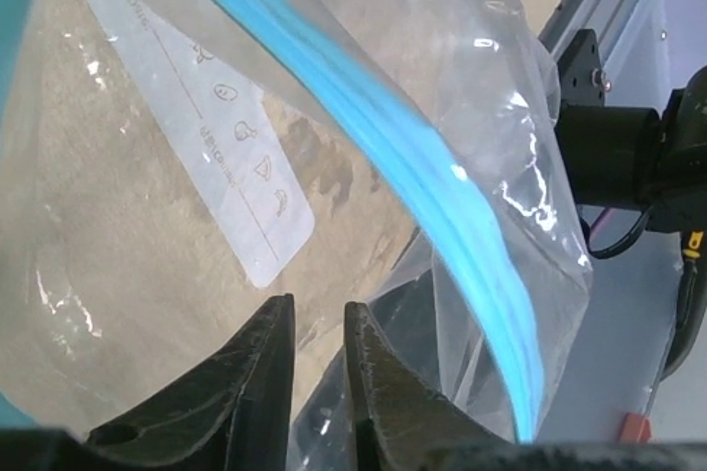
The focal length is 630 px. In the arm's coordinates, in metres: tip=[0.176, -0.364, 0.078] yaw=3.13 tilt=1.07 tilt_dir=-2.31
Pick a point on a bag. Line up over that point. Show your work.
Bag: at (160, 197)
Going straight down, the gripper lands at: (149, 268)
Gap right in the picture ≈ 0.004 m
Gap up in the picture ≈ 0.021 m
Picture right, in the arm's axes = (cos(yaw), sin(yaw)) = (cos(3.13), sin(3.13)) = (-1.000, 0.012)
Picture up, in the arm's axes = (-sin(yaw), cos(yaw)) = (-0.012, -1.000)
Move = gap right × picture right + gap up × picture up = 0.004 × (-1.000, 0.012) + 0.021 × (-0.012, -1.000) = (-0.004, -0.021) m
Target = tip + move = (0.176, -0.364) + (-0.004, -0.021) = (0.172, -0.385) m
Length of the move = √((-0.004)² + (-0.021)²) = 0.021 m
Lined up before moving (within 0.02 m)? 0.021 ≥ 0.02, so no
